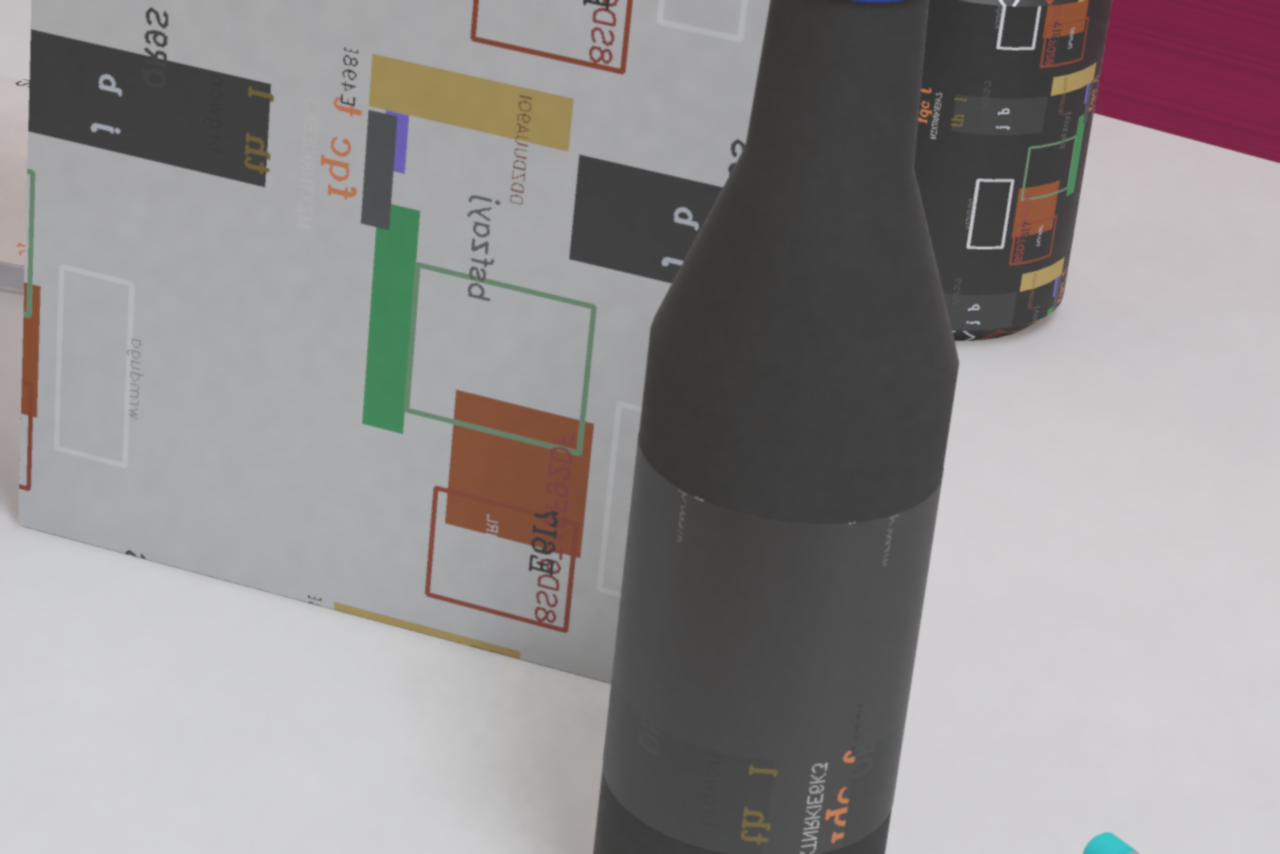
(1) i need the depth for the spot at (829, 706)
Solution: 71.8 centimetres
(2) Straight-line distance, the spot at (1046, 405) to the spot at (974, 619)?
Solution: 12.8 centimetres
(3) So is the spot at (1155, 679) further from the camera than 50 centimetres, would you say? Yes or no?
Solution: yes
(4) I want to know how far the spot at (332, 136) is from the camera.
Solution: 82.9 centimetres
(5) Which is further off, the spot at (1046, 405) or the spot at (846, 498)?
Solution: the spot at (1046, 405)
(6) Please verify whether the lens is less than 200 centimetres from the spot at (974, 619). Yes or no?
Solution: yes
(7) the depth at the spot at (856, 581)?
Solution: 70.7 centimetres
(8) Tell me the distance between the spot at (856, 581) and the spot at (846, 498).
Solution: 1.9 centimetres
